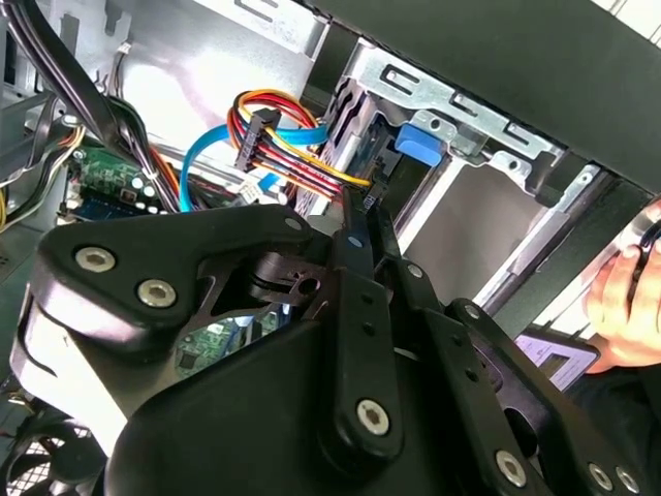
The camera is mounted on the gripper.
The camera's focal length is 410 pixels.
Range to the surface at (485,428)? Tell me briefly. Looks like 7.4 centimetres.
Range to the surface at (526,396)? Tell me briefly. Looks like 10.1 centimetres.
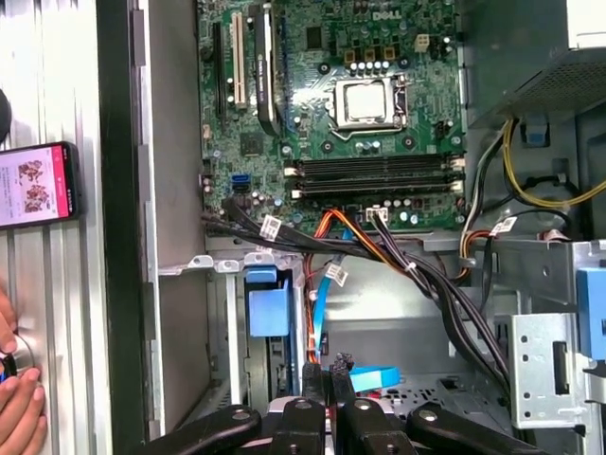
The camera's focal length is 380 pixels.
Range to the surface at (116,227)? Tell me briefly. Looks like 20.1 centimetres.
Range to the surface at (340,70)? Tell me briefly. Looks like 35.2 centimetres.
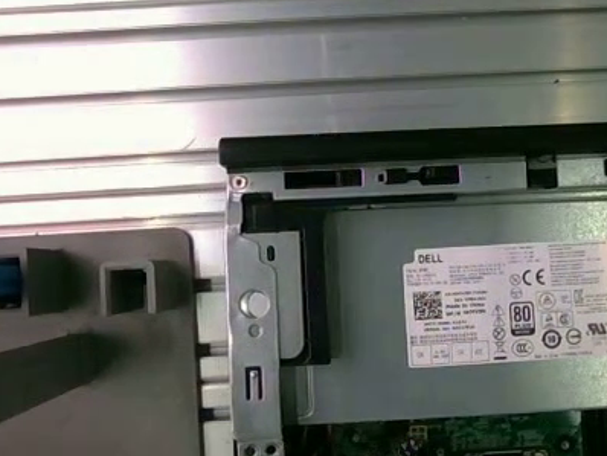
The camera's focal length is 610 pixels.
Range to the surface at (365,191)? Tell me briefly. Looks like 20.8 centimetres.
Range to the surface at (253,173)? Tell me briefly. Looks like 21.1 centimetres.
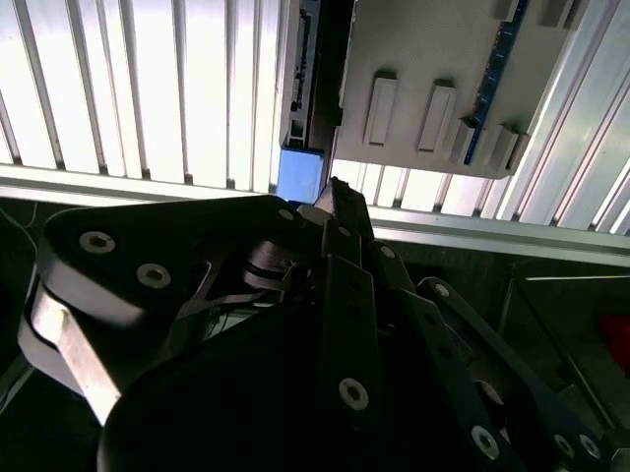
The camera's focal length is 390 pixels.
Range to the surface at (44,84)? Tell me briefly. Looks like 32.2 centimetres.
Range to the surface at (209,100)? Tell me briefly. Looks like 32.6 centimetres.
